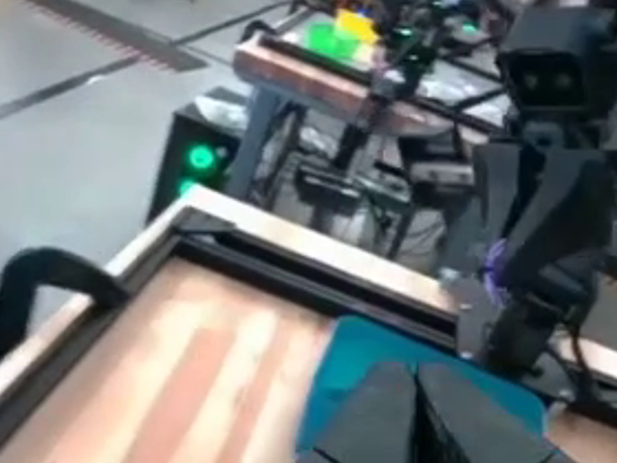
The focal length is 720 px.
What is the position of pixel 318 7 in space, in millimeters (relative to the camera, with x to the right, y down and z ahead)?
(38, -744, 2425)

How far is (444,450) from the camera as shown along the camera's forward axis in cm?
8.0

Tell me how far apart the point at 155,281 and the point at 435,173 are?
1.058 feet

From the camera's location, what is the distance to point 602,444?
0.676 m

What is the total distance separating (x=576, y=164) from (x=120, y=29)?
4.807 meters

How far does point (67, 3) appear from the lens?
487.4cm

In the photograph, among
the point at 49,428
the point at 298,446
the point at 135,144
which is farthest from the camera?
the point at 135,144

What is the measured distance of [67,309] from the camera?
1.882ft

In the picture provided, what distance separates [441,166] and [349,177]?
8.019 feet

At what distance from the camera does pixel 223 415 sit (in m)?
0.542

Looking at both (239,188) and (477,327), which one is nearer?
(477,327)

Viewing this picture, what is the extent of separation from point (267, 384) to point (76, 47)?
4006mm

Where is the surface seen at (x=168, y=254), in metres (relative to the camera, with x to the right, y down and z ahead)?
(-0.136, 0.023, 0.713)

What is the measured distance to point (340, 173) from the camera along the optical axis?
2885mm

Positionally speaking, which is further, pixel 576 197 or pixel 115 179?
pixel 115 179

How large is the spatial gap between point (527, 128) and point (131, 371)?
34.5 cm

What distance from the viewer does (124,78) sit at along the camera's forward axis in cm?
400.3

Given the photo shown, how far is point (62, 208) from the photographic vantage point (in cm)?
257.3

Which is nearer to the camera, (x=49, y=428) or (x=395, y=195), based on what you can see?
(x=49, y=428)

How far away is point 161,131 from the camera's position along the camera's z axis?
351.0 cm

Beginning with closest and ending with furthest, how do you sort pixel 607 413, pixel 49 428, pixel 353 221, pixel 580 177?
pixel 580 177, pixel 49 428, pixel 607 413, pixel 353 221

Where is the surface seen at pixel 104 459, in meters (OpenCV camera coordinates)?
(-0.132, 0.149, 0.466)

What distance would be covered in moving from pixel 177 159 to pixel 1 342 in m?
1.753
